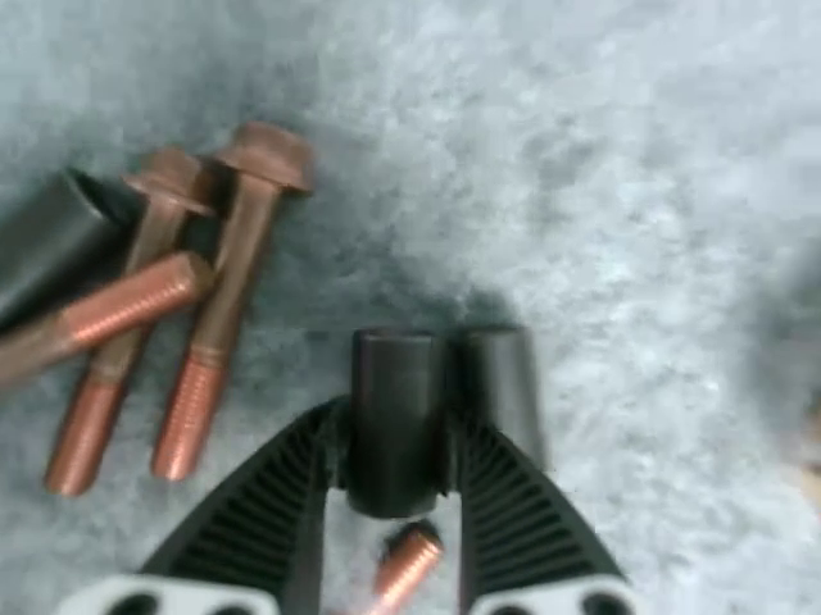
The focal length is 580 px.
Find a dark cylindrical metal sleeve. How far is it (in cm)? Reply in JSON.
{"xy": [394, 455], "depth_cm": 10.8}
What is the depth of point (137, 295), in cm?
10.5
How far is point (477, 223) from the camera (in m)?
0.126
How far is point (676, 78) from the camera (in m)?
0.128
